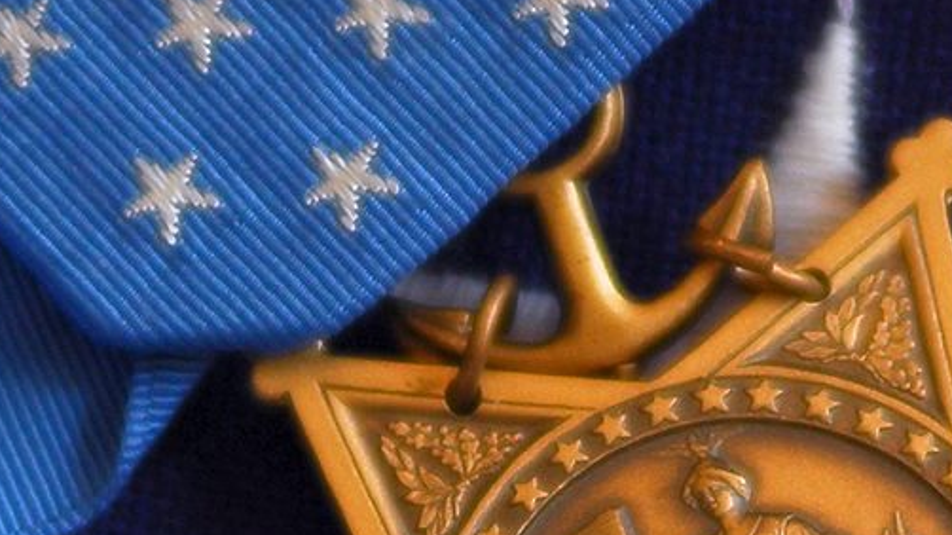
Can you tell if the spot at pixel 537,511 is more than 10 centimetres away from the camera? yes
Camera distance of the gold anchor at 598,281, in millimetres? 189 millimetres
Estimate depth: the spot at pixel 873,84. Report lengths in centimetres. 19.5 centimetres
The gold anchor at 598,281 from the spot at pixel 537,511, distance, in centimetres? 1.2 centimetres
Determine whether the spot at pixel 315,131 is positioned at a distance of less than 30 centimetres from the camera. yes
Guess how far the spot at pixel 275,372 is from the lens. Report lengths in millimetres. 188 millimetres
